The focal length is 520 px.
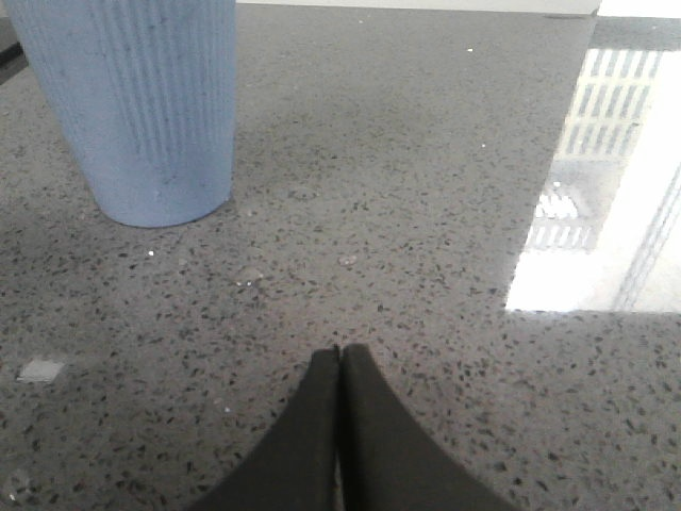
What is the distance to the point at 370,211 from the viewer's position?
0.228 m

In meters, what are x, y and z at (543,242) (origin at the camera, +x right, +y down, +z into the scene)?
(0.082, -0.001, 0.216)

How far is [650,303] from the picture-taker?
190mm

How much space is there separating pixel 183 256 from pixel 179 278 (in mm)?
13

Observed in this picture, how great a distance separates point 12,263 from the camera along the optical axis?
0.190 m

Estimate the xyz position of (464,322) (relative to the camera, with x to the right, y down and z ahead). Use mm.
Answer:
(41, 26, 178)

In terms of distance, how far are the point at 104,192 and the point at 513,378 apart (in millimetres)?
160

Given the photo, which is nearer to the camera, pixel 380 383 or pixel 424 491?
pixel 424 491

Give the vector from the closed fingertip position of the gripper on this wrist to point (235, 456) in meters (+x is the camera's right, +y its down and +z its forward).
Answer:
(-0.029, 0.023, 0.019)

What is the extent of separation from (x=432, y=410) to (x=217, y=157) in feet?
0.407

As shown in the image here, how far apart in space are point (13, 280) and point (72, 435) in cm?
7.3

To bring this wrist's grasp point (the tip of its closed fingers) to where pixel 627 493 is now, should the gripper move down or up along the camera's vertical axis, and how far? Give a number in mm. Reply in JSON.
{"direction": "down", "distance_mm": 32}

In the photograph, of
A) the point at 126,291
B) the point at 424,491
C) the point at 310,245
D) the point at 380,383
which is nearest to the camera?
the point at 424,491

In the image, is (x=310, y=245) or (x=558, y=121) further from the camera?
(x=558, y=121)

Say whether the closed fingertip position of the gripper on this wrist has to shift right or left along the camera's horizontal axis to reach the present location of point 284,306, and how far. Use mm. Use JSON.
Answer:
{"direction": "left", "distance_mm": 21}

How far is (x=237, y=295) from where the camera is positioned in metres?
0.182

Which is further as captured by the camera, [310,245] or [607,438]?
[310,245]

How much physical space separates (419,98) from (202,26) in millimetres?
191

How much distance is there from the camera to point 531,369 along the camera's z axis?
16.4 centimetres

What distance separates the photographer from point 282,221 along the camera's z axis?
8.59 inches

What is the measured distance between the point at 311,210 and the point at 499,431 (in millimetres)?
120

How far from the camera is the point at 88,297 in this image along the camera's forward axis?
178 mm

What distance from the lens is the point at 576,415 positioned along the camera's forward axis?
151 mm

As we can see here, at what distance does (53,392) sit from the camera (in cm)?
14.8

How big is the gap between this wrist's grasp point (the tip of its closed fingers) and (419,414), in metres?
0.041

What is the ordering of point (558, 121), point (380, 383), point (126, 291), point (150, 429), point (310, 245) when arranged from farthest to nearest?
1. point (558, 121)
2. point (310, 245)
3. point (126, 291)
4. point (150, 429)
5. point (380, 383)

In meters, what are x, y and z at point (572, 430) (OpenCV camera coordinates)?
(0.064, 0.052, 0.147)
